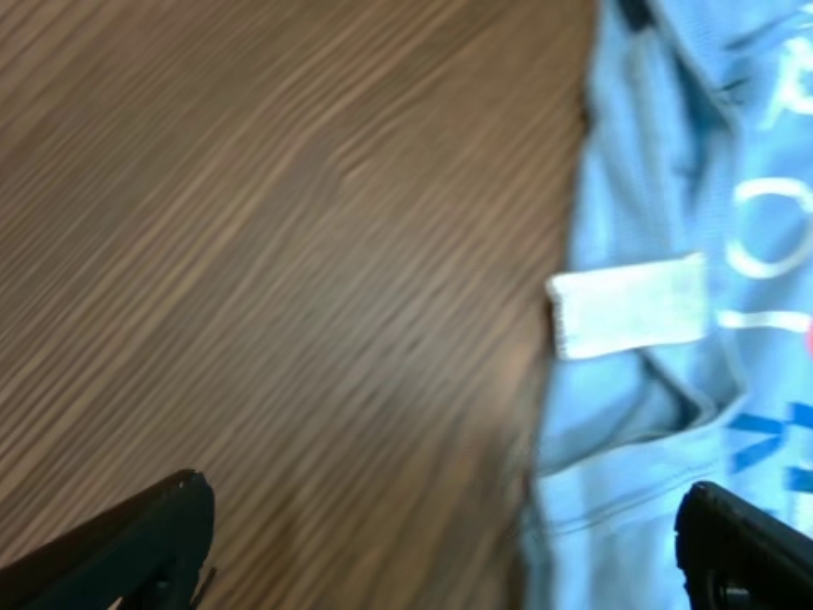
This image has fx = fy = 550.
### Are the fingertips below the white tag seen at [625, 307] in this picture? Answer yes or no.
Yes

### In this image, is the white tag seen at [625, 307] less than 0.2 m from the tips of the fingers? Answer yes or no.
Yes

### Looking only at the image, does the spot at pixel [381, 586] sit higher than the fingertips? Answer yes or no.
No

